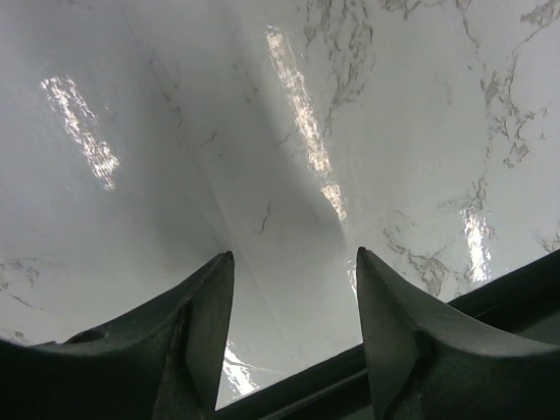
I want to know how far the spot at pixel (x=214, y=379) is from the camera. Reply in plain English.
It's 11.6 centimeters away.
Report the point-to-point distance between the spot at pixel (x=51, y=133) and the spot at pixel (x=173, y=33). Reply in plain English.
Roughly 4.8 centimeters.
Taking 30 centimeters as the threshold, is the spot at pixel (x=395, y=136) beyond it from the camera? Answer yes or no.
No.
